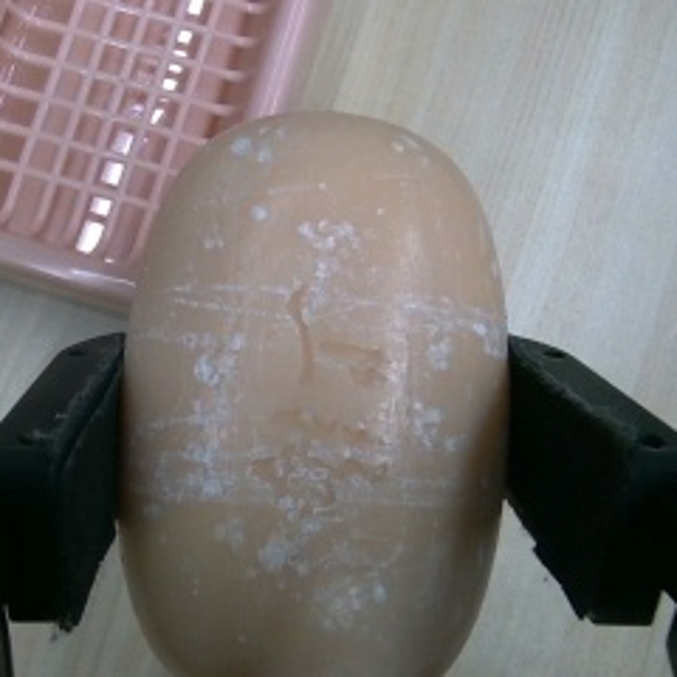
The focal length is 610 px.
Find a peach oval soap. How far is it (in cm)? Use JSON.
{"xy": [314, 393], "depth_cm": 7.4}
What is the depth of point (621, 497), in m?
0.068
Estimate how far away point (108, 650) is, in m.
0.159
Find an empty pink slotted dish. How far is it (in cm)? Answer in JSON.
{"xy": [80, 128], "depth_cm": 15.9}
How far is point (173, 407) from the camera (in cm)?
7.8
